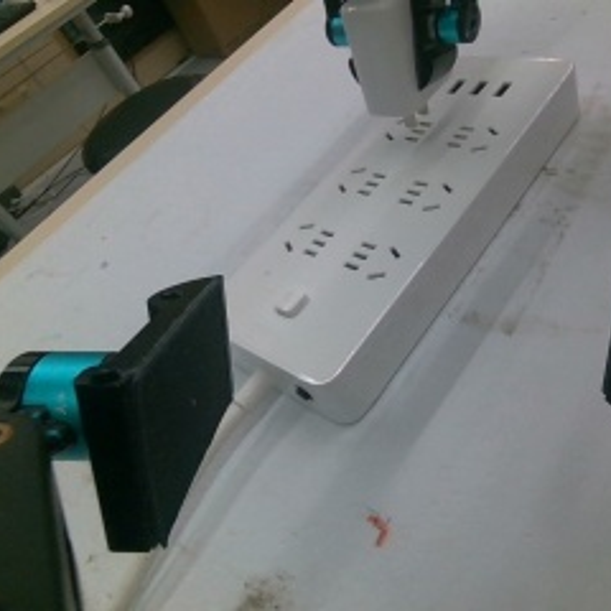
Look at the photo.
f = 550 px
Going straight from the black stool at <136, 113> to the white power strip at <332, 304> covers 45.2 inches.
